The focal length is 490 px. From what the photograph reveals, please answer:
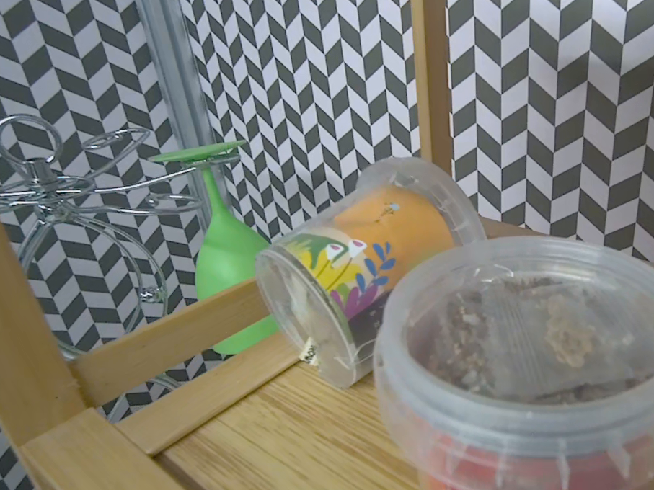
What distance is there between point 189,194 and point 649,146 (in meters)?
0.578

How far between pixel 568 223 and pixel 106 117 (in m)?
0.535

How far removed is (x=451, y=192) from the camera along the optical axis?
19.2 centimetres

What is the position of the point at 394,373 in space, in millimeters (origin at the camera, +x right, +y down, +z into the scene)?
(15, 25, 102)

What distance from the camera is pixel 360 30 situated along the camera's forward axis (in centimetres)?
44.1

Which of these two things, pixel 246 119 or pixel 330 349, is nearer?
pixel 330 349

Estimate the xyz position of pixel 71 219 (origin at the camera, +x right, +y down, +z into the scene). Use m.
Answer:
(-0.271, -0.027, 0.661)

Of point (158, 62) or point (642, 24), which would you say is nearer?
point (642, 24)

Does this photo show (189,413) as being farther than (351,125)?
No

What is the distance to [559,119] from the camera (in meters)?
0.357

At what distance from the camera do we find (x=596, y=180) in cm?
35.2

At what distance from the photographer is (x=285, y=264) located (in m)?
0.178

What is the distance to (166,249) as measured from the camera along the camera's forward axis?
0.732 meters

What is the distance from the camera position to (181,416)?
0.188 meters

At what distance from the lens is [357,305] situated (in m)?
0.169

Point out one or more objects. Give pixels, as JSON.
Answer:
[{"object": "upright seed container", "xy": [538, 341]}]

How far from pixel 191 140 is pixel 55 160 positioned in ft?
0.451

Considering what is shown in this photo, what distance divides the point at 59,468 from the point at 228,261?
30.2 cm
